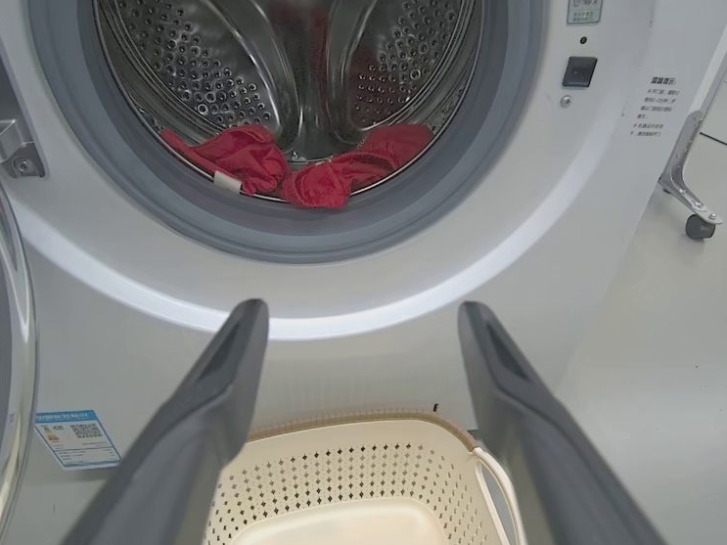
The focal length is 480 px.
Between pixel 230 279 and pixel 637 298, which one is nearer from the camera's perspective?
pixel 230 279

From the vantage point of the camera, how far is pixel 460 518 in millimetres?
476

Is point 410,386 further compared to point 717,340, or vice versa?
point 717,340

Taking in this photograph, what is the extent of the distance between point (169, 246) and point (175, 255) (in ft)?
0.033

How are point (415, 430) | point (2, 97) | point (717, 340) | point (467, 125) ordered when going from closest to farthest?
point (2, 97), point (467, 125), point (415, 430), point (717, 340)

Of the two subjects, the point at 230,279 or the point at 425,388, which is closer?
the point at 230,279

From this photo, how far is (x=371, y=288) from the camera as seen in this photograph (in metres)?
0.434

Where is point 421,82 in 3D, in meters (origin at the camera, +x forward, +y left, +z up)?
(0.662, -0.081, 0.265)

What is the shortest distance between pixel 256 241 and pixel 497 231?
20.6cm

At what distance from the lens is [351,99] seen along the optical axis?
67.5 cm

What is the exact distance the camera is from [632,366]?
737 millimetres

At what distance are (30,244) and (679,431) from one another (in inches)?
30.83

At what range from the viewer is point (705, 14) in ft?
0.991

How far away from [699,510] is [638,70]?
0.536 m

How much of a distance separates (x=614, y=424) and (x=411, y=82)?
1.817ft

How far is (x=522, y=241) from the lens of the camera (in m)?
0.410

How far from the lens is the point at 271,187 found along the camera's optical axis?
0.448m

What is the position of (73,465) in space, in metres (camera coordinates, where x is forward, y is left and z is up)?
(0.522, 0.319, -0.213)

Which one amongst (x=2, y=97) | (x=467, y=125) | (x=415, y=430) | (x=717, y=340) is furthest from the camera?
(x=717, y=340)

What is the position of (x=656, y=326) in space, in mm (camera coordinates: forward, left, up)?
(813, -510, -95)

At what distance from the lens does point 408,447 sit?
49.8 centimetres

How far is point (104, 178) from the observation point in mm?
342

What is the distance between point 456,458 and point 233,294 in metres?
0.268
